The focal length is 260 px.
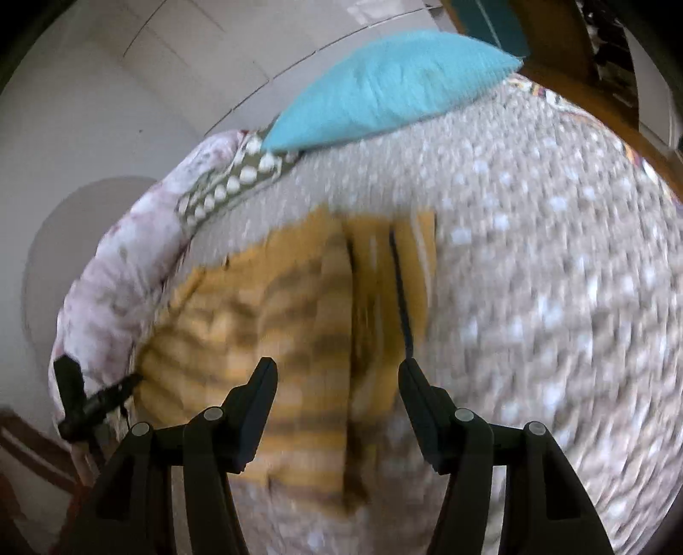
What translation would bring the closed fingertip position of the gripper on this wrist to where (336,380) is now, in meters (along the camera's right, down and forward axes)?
(-0.001, 0.016, 0.025)

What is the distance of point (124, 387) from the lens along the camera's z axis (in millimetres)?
241

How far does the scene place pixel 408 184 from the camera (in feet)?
0.891

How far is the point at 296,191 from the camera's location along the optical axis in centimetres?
42.6

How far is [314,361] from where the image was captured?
6.63 inches

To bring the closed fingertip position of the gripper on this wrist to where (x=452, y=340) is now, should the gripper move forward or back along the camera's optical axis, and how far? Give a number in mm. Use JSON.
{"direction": "forward", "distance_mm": 31}

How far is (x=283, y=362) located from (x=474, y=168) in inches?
10.33

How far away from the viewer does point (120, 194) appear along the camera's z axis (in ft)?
3.866

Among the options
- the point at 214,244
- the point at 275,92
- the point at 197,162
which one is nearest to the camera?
the point at 214,244

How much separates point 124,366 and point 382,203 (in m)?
0.747

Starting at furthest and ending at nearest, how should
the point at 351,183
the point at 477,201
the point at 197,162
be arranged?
the point at 197,162, the point at 351,183, the point at 477,201

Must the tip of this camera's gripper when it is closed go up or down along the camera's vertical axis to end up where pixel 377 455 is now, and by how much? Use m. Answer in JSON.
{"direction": "down", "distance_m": 0.067}

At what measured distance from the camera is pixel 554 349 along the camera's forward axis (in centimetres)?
11.5

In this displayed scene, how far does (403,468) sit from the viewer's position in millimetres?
131

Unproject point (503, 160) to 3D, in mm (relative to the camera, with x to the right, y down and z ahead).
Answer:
(175, -140, 208)

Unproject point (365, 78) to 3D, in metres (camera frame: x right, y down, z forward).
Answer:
(0.042, -0.314, 0.285)

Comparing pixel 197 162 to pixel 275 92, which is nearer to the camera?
pixel 197 162

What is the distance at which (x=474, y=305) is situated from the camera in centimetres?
16.4

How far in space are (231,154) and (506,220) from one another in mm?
1097

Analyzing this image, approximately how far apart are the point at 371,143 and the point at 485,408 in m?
0.397

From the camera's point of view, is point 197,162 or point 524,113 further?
point 197,162

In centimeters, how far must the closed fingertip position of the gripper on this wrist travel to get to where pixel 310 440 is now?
6.0

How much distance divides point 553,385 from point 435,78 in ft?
1.176

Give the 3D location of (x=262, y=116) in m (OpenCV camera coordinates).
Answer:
(-0.592, -1.423, 1.690)

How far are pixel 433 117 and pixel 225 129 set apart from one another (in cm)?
214.3

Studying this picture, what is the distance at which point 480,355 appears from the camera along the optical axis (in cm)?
14.4

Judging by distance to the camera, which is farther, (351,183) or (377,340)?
(351,183)
